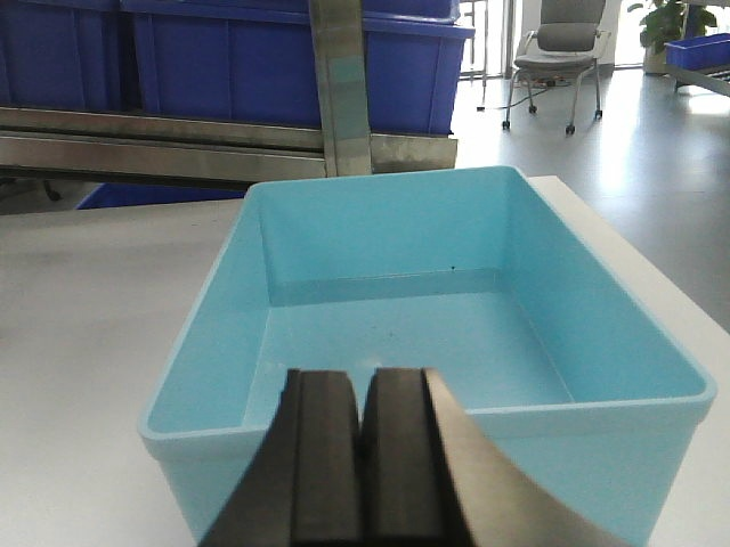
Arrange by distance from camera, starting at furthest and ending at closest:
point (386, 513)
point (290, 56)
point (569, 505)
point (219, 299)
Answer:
point (290, 56)
point (219, 299)
point (569, 505)
point (386, 513)

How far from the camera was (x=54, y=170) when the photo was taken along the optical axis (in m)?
0.796

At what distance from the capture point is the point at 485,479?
78 mm

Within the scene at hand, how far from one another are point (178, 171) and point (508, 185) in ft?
1.590

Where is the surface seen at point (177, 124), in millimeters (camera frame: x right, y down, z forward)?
(-260, -180, 789)

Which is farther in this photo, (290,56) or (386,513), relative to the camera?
(290,56)

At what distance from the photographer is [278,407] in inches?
3.97

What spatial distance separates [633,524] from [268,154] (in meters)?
0.636

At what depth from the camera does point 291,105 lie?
0.803 m

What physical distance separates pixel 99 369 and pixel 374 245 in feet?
0.845

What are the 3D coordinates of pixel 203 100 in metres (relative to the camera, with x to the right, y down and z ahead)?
(-0.226, -0.216, 0.798)

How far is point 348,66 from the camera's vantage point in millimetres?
719

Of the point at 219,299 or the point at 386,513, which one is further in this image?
the point at 219,299

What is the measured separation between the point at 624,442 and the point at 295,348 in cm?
27.4

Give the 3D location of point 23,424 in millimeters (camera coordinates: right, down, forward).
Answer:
(-240, 120, 402)

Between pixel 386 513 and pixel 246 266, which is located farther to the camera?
pixel 246 266

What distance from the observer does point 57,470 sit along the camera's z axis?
36.1 centimetres

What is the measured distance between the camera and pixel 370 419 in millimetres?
97

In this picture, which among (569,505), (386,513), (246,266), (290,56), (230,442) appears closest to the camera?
(386,513)

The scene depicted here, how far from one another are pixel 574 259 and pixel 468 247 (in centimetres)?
16.6

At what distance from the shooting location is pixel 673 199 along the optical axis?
222.1 cm

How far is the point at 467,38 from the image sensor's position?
779 mm

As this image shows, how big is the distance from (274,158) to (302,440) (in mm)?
721
